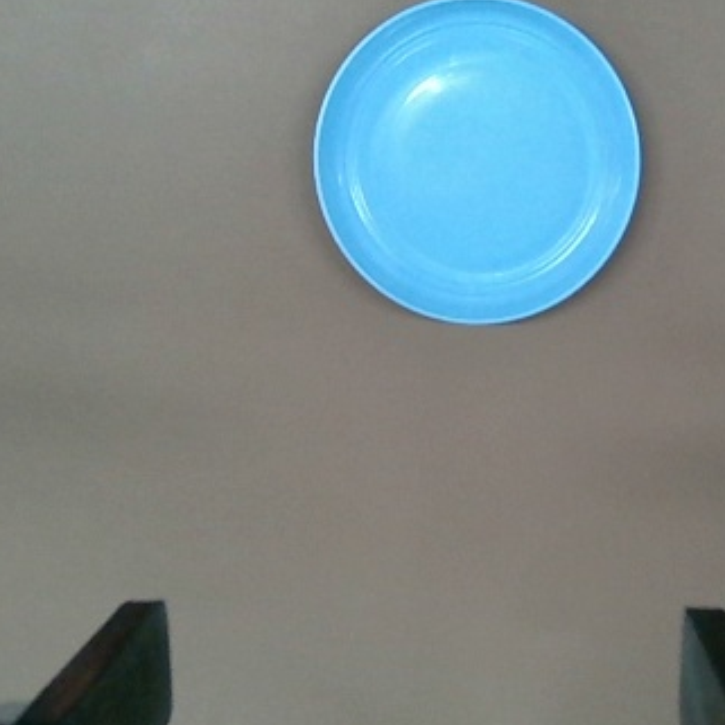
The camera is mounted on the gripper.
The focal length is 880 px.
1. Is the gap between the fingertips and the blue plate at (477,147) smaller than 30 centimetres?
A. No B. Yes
A
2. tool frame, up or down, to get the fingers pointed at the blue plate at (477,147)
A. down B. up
B
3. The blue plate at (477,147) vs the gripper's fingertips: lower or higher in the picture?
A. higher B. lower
A
